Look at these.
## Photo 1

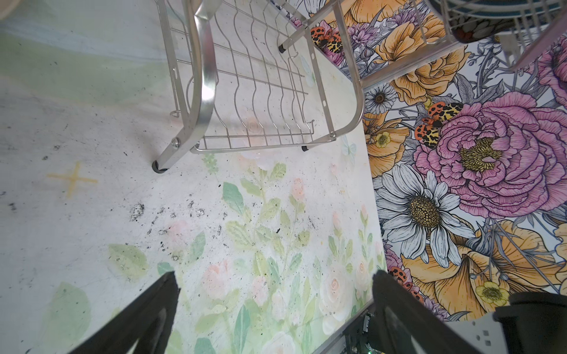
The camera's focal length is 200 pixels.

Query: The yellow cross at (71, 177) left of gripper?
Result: Yes.
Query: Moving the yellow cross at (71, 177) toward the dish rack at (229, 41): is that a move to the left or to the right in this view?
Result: Right.
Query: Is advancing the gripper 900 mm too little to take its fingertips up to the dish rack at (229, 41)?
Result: No.
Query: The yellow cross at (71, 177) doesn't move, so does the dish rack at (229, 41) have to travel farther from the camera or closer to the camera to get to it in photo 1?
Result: Closer.
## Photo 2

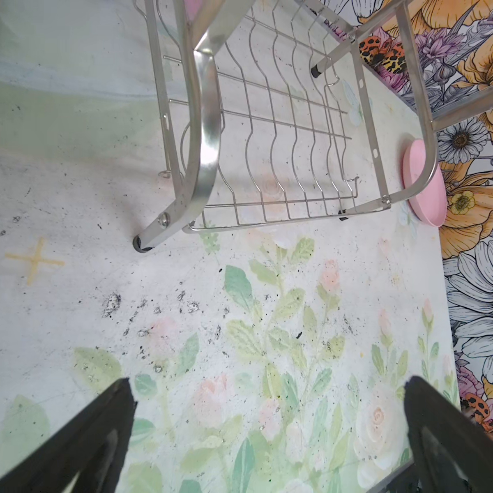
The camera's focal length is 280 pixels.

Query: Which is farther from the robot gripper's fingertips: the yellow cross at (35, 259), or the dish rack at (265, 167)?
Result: The dish rack.
